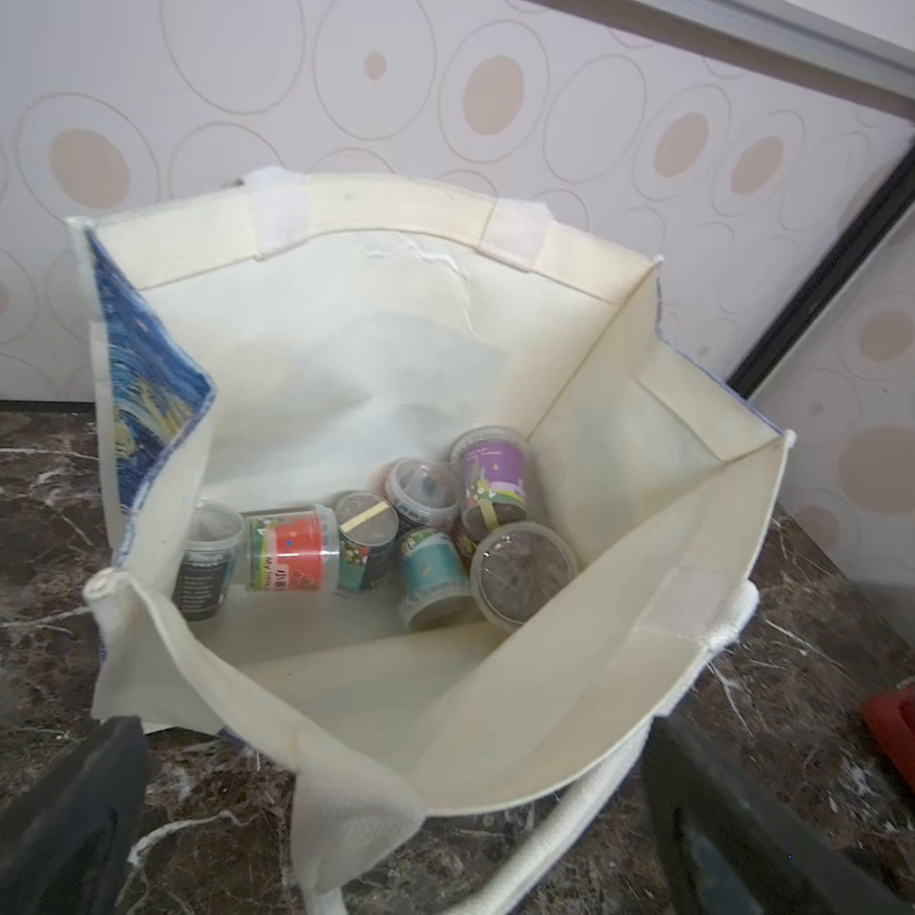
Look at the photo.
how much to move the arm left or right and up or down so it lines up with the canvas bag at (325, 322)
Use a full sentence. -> The gripper is lined up with the canvas bag once it moves 0.043m left and 0.012m up.
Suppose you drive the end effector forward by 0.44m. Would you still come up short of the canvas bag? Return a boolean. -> false
